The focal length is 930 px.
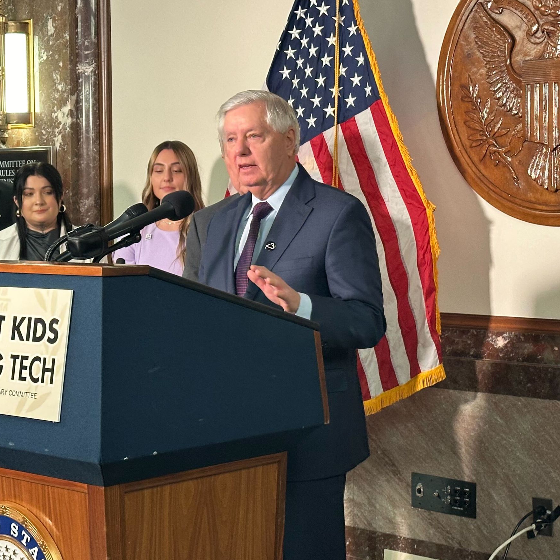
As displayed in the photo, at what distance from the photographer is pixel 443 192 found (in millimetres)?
3409

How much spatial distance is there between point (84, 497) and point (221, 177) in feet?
8.82

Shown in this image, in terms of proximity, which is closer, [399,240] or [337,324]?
[337,324]

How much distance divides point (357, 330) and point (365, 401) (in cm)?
143

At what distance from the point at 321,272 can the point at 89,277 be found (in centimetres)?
88

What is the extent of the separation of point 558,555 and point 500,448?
39cm

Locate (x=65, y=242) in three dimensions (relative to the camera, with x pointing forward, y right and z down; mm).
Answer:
(1544, -359, -62)

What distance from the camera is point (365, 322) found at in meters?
1.97

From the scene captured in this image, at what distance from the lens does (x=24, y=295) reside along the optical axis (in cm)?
135

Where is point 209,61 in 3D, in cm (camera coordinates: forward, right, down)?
(394, -30, -93)

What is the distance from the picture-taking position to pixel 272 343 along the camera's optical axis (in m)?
1.52

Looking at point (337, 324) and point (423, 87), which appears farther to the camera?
point (423, 87)

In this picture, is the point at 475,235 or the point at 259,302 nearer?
the point at 259,302

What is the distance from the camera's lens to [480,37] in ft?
10.7

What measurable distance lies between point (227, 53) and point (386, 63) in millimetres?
752

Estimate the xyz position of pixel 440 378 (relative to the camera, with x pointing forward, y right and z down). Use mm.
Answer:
(3227, 554, 340)

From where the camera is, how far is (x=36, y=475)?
4.55 feet

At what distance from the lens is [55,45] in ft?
14.0

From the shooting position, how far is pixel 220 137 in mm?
2231

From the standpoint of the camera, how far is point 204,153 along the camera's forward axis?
156 inches

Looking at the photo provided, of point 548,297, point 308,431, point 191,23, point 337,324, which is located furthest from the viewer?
point 191,23

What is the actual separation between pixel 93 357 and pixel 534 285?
2277 millimetres

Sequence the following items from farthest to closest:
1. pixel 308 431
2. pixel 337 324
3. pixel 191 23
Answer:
pixel 191 23 > pixel 337 324 > pixel 308 431
